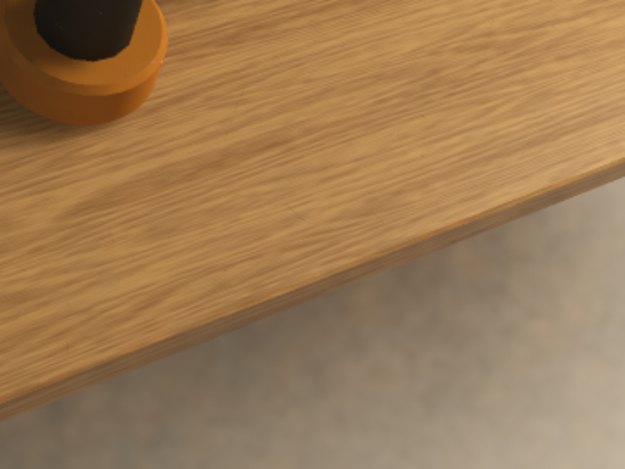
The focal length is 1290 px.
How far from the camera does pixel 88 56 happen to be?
672 millimetres

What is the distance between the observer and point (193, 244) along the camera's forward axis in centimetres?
67.8

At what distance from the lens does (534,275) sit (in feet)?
5.74

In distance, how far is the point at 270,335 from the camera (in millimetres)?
1579

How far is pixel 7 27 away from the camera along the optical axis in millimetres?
670
